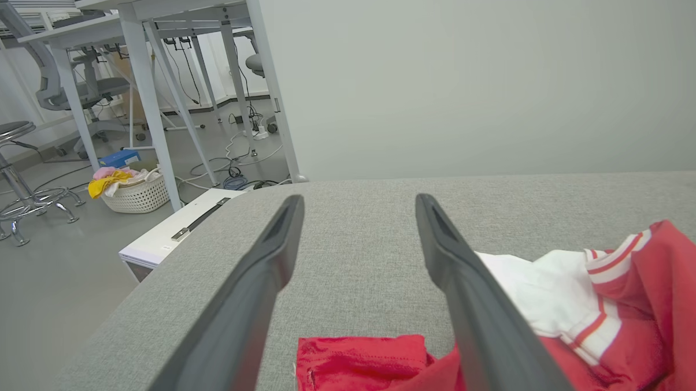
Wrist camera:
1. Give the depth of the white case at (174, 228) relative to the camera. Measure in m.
It's 0.773 m away.
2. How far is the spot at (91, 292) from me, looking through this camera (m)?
About 0.850 m.
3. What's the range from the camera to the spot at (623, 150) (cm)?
Close to 57.7 cm.
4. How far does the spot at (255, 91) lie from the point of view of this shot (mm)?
2904 mm from the camera.
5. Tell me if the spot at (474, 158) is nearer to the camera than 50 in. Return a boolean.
true
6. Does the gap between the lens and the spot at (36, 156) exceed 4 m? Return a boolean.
false
